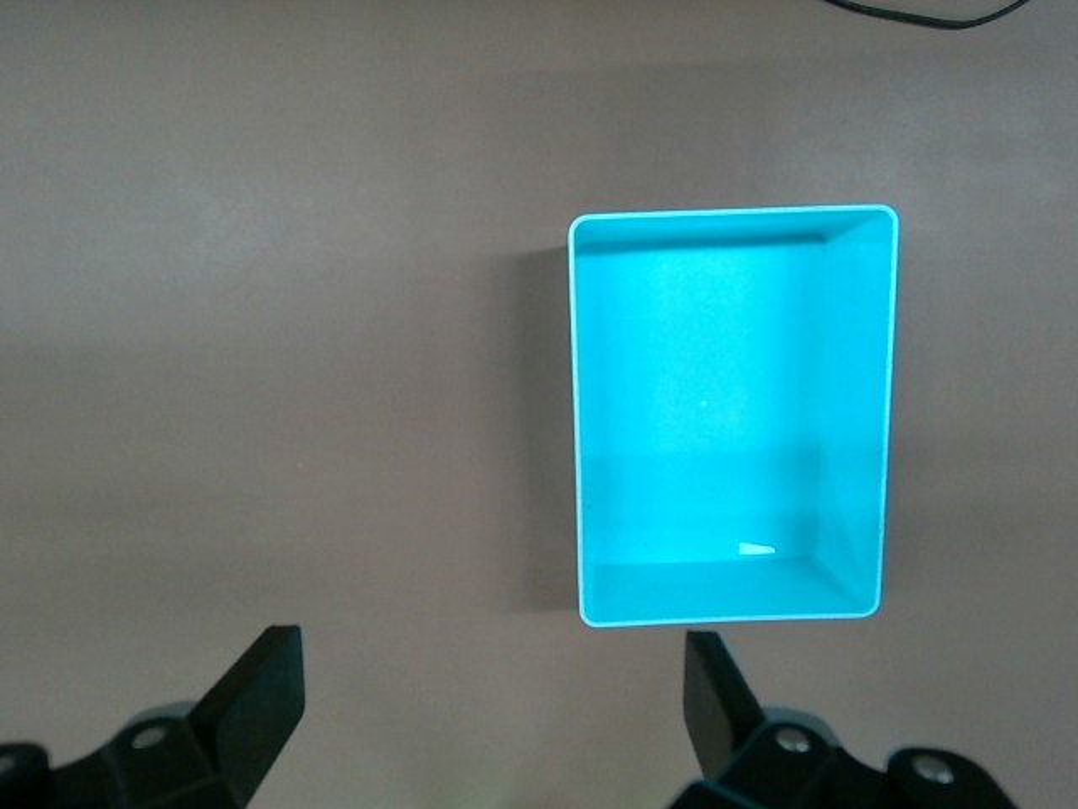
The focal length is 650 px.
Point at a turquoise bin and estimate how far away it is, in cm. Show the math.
Pixel: (735, 329)
Edge pixels: (575, 420), (888, 411)
Size in the image = √((888 − 575)² + (420 − 411)²) = 313 px
Physical size ≈ 25.2 cm
Depth = focal length × physical size / size in the image = 650 × 25.2 / 313 = 52.3 cm
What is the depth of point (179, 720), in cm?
11.1
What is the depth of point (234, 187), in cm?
56.4
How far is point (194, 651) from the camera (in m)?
0.624
